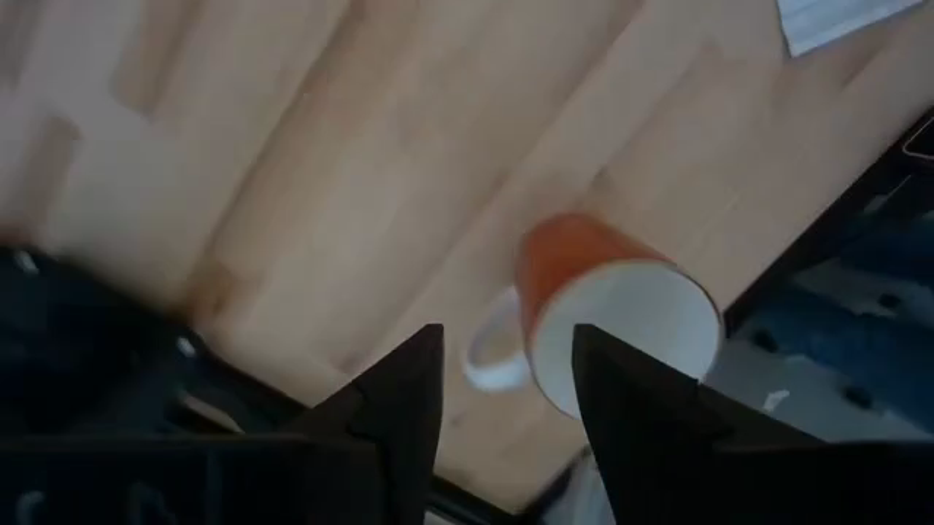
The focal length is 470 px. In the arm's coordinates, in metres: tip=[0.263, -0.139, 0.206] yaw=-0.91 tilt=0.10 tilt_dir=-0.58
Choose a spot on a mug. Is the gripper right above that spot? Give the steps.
Mug: at (594, 279)
Going straight down, the gripper lands at: (456, 194)
Offset right in the image ≈ 0.057 m
Offset up in the image ≈ -0.021 m
Image right, in the arm's axes = (cos(yaw), sin(yaw)) = (cos(-0.91), sin(-0.91)) = (0.614, -0.790)
Image up, in the arm's axes = (-sin(yaw), cos(yaw)) = (0.790, 0.614)
Move = offset right · image right + offset up · image up = 0.057 · (0.614, -0.790) + (-0.021) · (0.790, 0.614) = (0.018, -0.058) m
Target = tip + move = (0.263, -0.139) + (0.018, -0.058) = (0.281, -0.197) m
Length of the move = √(0.018² + (-0.058)²) = 0.061 m
Lined up (within 0.02 m)? 0.061 ≥ 0.02, so no
